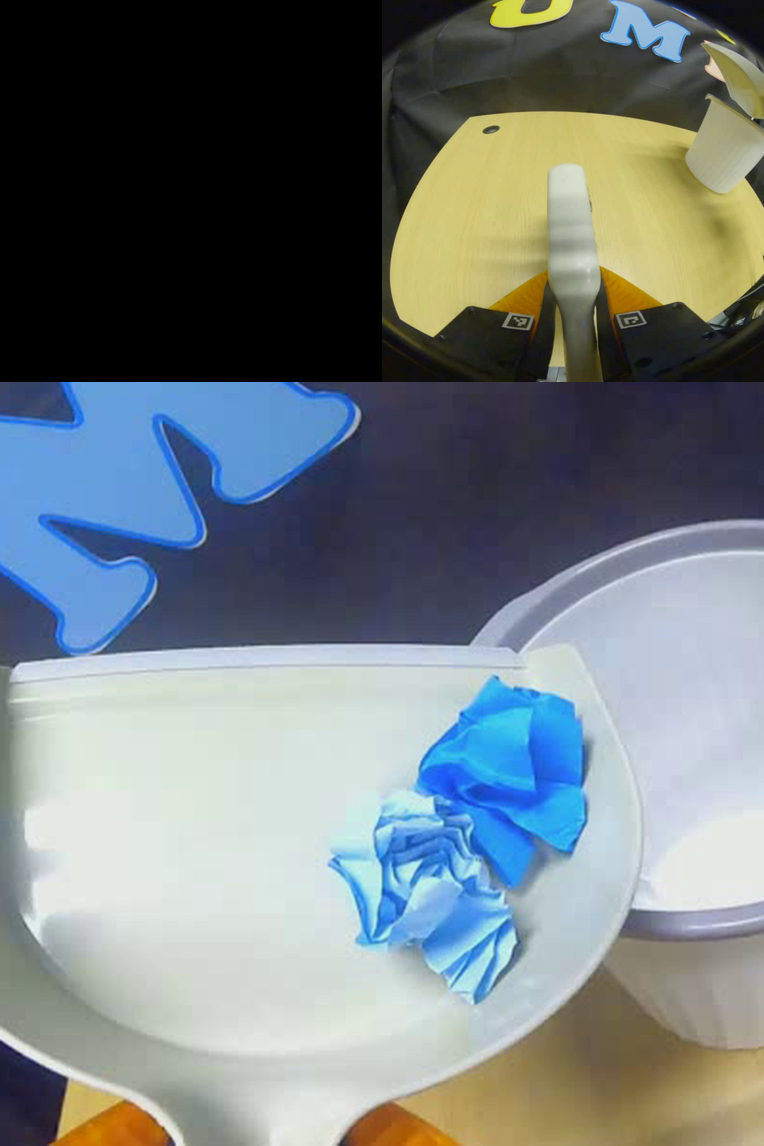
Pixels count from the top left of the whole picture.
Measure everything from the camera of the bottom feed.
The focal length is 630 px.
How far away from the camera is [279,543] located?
505 mm

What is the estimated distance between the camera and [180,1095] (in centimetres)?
10.8

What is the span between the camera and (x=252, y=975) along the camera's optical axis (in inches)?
5.77

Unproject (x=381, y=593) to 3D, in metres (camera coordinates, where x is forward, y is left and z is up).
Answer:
(0.549, -0.004, 0.180)

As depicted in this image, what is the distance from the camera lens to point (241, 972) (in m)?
0.15

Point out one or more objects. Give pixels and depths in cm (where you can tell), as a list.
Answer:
- dustpan (178,864): 15.7 cm
- bin (749,749)

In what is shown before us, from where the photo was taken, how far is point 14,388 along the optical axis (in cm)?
35.2

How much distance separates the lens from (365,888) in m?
0.15

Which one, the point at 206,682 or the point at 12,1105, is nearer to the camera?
the point at 206,682

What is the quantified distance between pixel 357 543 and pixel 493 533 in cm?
12.8

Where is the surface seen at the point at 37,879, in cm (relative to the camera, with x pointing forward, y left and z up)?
(14.8, 9.6, -3.6)

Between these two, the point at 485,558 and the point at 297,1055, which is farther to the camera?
the point at 485,558

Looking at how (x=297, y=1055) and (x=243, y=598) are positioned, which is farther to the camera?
(x=243, y=598)

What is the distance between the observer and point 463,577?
0.55 meters

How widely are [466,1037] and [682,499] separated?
636 millimetres

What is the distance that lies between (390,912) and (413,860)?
17mm

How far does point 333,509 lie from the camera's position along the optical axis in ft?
1.62

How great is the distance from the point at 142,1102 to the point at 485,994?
0.09 meters
